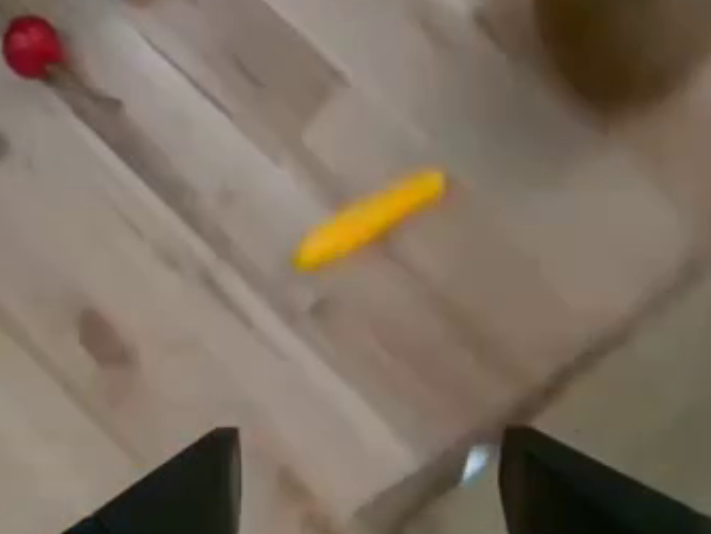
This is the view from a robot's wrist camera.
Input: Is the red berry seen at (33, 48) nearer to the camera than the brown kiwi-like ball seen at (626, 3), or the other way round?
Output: The brown kiwi-like ball.
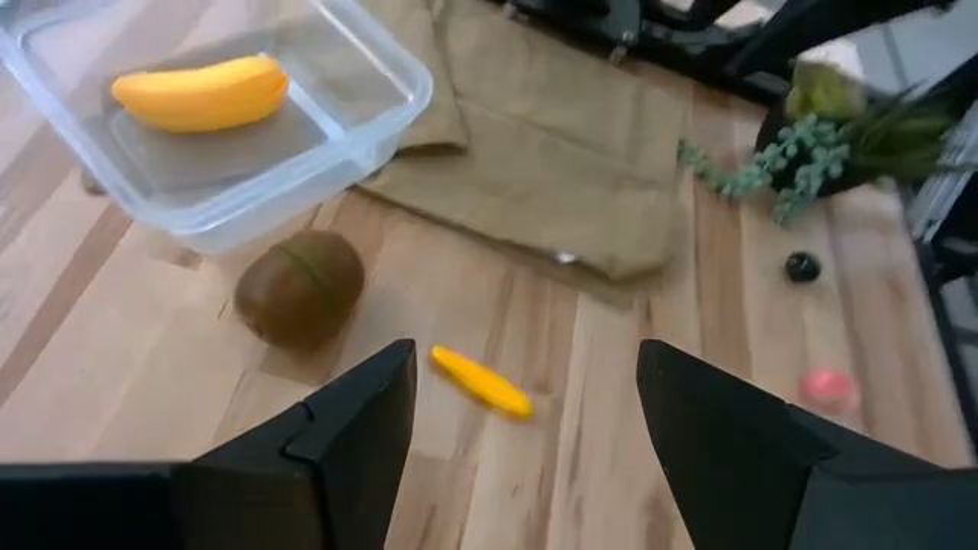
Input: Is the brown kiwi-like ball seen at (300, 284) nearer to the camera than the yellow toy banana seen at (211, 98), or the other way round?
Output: The brown kiwi-like ball.
